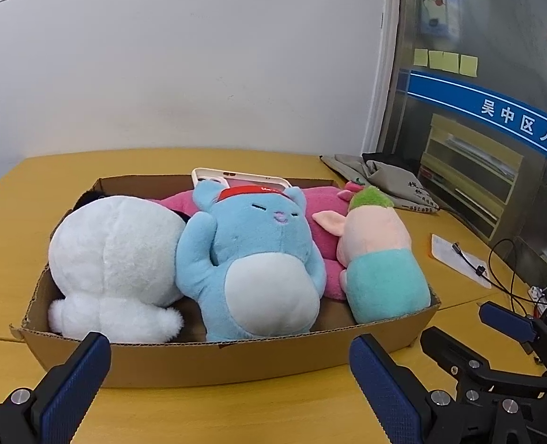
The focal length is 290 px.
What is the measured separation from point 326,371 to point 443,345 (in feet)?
0.60

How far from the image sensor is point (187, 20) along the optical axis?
2.414ft

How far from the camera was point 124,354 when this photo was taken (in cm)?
18.6

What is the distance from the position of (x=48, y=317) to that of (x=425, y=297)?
1.351ft

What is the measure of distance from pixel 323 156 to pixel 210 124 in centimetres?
41.8

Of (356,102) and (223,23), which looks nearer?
(223,23)

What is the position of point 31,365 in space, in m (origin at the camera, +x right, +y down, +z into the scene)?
(-0.261, 0.153, 0.204)

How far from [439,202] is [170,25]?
1.09 meters

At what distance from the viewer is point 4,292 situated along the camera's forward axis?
0.27m

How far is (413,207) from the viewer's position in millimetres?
792

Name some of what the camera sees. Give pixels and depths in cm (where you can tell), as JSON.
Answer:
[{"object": "white phone case", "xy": [239, 180]}, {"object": "grey cloth bag", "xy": [384, 180], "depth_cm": 79.9}, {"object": "shallow cardboard box", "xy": [225, 360], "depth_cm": 22.4}, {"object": "white plush", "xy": [114, 265], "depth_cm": 22.1}, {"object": "cable", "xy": [462, 257]}, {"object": "pink plush", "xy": [317, 231]}]

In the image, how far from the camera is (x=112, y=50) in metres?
0.70

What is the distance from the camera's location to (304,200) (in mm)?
365

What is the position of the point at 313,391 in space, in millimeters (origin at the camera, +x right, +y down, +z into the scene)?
(48, 177, 269)

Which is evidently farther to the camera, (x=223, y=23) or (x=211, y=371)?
(x=223, y=23)

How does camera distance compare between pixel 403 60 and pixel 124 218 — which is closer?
pixel 124 218

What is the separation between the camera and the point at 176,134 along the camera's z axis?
0.92m

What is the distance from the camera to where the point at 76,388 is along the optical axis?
64mm
